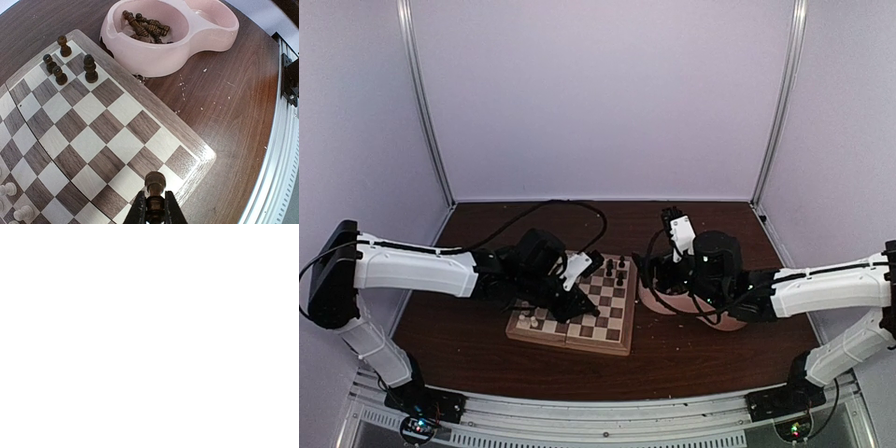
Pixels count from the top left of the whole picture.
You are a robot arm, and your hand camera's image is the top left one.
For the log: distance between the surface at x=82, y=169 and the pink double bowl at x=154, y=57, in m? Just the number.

0.163

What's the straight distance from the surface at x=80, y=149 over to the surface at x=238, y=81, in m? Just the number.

0.291

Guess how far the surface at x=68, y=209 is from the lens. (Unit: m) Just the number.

0.133

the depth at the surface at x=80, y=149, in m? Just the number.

0.157

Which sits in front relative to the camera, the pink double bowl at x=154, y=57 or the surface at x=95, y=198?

surface at x=95, y=198

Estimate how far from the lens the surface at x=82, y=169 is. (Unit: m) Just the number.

0.152

